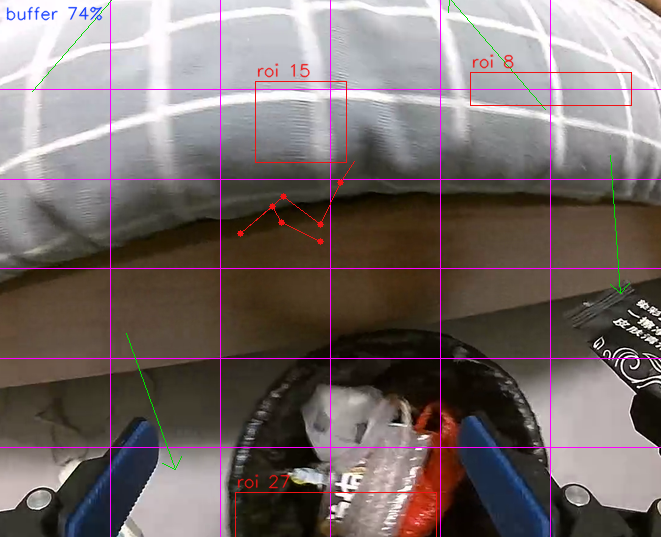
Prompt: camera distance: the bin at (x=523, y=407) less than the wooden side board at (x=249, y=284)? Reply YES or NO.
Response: NO.

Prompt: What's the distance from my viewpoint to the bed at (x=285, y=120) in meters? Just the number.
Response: 0.107

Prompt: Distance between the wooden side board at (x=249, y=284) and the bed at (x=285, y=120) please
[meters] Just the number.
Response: 0.117

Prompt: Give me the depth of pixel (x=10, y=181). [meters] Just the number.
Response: 0.094

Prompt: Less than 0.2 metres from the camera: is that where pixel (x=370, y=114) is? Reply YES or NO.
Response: YES.

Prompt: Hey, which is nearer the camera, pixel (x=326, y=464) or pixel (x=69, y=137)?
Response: pixel (x=69, y=137)

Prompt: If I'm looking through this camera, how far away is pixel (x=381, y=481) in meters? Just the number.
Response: 0.349

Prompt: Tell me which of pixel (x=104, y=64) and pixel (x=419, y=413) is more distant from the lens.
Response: pixel (x=419, y=413)

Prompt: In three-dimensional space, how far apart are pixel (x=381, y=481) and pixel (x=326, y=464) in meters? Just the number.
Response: 0.066

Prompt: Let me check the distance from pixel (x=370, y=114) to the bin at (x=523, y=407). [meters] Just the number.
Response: 0.292

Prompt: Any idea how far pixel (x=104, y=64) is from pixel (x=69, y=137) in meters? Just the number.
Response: 0.028

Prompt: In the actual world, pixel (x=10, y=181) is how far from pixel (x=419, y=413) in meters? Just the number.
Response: 0.415

